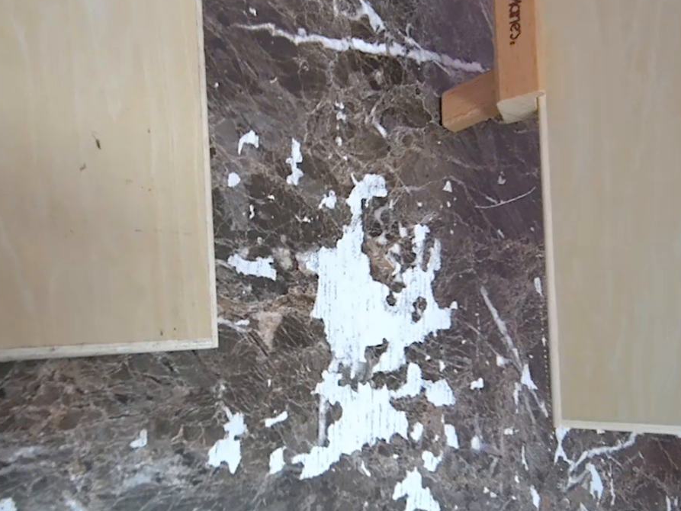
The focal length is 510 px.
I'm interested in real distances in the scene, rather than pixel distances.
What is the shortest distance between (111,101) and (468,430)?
0.765 feet

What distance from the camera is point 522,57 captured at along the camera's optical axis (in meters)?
0.285

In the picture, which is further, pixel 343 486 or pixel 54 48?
pixel 343 486

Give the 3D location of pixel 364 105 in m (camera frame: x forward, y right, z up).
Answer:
(0.271, 0.009, 0.069)

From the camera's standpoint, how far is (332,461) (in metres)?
0.224

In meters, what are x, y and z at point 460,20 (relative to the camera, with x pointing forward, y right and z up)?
(0.334, 0.067, 0.129)

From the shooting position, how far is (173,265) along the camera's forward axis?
183 mm

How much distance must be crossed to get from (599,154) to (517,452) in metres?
0.160

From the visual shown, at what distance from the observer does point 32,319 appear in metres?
0.149

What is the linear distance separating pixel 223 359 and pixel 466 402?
15.1 centimetres

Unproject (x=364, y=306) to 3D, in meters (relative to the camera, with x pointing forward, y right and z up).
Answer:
(0.251, 0.010, -0.024)

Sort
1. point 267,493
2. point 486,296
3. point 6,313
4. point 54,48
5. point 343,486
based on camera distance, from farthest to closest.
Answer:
point 486,296, point 343,486, point 267,493, point 54,48, point 6,313

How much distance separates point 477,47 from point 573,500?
0.902ft

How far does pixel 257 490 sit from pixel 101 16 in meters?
0.177

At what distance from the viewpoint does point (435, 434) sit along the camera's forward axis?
0.268 meters

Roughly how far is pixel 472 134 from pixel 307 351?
0.566ft

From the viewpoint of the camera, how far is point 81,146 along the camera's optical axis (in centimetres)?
16.8

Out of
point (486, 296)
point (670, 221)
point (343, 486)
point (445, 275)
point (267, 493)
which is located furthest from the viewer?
point (486, 296)

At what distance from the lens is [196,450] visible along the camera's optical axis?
0.604ft

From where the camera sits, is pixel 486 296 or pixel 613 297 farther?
pixel 486 296

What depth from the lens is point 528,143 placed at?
365 millimetres

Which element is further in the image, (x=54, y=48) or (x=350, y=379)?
(x=350, y=379)

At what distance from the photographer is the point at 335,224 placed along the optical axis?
0.246 meters
